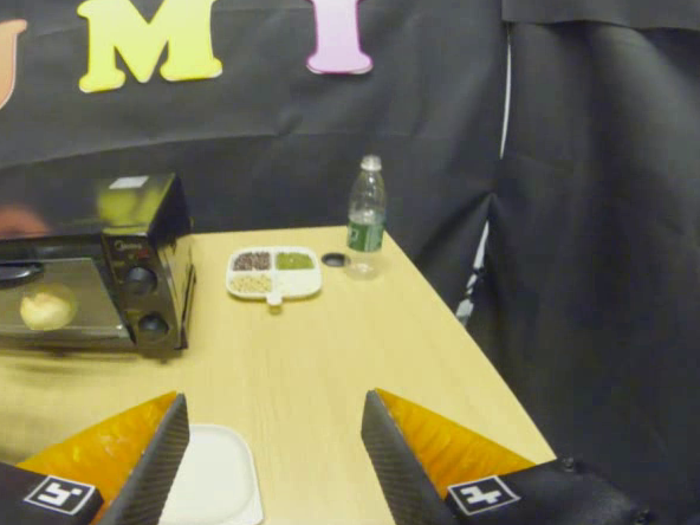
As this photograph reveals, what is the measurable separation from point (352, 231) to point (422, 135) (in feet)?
1.622

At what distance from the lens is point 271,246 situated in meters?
0.717

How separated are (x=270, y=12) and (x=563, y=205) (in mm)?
874

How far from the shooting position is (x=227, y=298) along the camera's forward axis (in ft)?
1.829

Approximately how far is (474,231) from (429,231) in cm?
16.6

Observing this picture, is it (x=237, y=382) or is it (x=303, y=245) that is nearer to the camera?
(x=237, y=382)

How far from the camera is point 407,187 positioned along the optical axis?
99.1cm

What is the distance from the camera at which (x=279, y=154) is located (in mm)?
877

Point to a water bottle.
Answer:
[364, 215]

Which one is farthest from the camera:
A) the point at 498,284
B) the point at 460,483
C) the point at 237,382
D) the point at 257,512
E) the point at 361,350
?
the point at 498,284

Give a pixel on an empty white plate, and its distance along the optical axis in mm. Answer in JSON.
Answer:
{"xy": [218, 477], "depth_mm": 291}

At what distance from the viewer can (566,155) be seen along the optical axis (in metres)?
0.760

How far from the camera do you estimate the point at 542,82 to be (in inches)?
30.11

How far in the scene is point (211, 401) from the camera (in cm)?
38.1

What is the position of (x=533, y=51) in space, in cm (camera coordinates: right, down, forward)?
(52.0, -60.1, 75.2)

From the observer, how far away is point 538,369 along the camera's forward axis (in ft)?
2.883

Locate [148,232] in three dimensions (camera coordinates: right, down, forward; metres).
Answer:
(-0.204, -0.035, 0.345)

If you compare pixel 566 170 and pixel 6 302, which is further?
pixel 566 170
